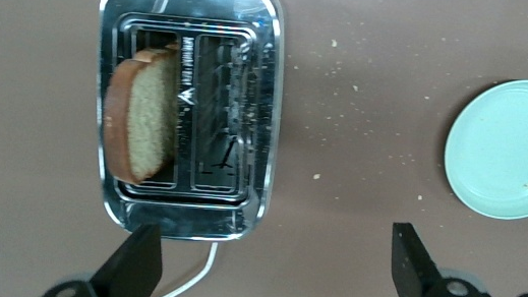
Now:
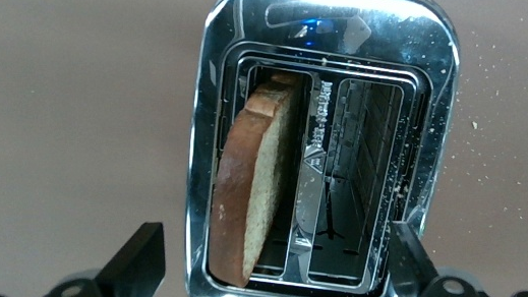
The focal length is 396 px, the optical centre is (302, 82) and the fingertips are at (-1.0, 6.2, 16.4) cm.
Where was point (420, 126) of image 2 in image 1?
[256, 65]
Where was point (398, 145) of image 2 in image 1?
[243, 81]
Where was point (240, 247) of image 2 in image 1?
[124, 147]
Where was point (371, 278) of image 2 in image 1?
[240, 185]
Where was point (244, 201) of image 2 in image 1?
[124, 114]
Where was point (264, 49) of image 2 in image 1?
[143, 17]
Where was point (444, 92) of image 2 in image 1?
[269, 39]
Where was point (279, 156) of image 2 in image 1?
[163, 95]
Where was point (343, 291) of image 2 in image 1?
[221, 198]
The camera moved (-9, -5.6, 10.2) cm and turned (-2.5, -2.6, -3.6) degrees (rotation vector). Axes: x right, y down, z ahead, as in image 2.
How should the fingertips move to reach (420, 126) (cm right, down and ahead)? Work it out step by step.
In image 1: (256, 65)
Lens distortion: small
With the camera's turn undone = (256, 65) rotated by (2.5, 2.6, 3.6) degrees = (276, 45)
Shift in x = 276 − 420 = -144 px
Pixels from centre = 276 − 302 = -26 px
Depth = (focal length × move right − pixels from centre × move ahead) / shift = (396 × (-9) − (-26) × 10.2) / (-144) = (-3564 − (-265.2)) / (-144) = -3298.8 / (-144) = 22.9 cm
Right of the camera = (x − centre x) × depth / focal length = (420 − 302) × 22.9 / 396 = 6.8 cm
Down from the camera = (y − centre y) × depth / focal length = (126 − 82) × 22.9 / 396 = 2.5 cm
From the fingertips = (right, down, depth) − fingertips = (6.8, 2.5, 22.9) − (-1.0, 6.2, 16.4) = (7.8, -3.7, 6.5) cm
Between the fingers? no
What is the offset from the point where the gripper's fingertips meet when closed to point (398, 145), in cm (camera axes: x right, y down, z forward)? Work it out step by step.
In image 1: (243, 81)
Lens distortion: small
With the camera's turn undone = (243, 81) rotated by (2.5, 2.6, 3.6) degrees = (262, 61)
Shift in x = 262 − 398 = -136 px
Pixels from centre = 262 − 302 = -40 px
Depth = (focal length × move right − pixels from centre × move ahead) / shift = (396 × (-9) − (-40) × 10.2) / (-136) = (-3564 − (-408)) / (-136) = -3156 / (-136) = 23.2 cm
Right of the camera = (x − centre x) × depth / focal length = (398 − 302) × 23.2 / 396 = 5.6 cm
Down from the camera = (y − centre y) × depth / focal length = (145 − 82) × 23.2 / 396 = 3.7 cm
From the fingertips = (right, down, depth) − fingertips = (5.6, 3.7, 23.2) − (-1.0, 6.2, 16.4) = (6.6, -2.5, 6.8) cm
Between the fingers? no
